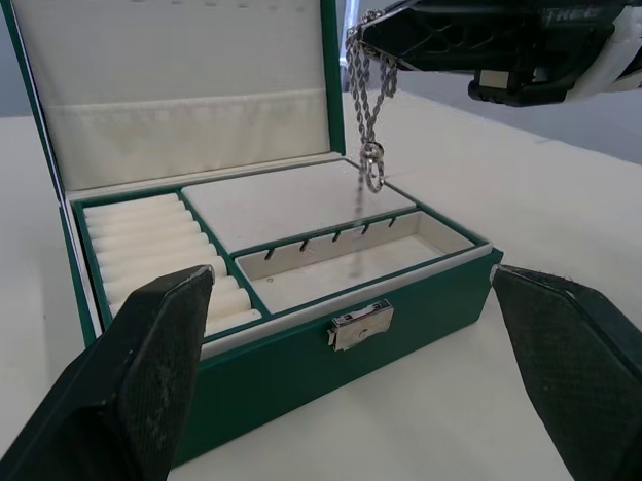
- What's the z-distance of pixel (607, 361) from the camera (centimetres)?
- ~6.3 centimetres.
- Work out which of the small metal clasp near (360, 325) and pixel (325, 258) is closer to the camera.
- The small metal clasp near (360, 325).
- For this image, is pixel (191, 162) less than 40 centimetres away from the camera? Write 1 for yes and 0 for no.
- 1
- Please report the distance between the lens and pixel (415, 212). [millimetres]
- ~284 millimetres.
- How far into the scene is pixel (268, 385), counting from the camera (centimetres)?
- ~18.4 centimetres.
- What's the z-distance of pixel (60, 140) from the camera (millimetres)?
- ~263 millimetres.
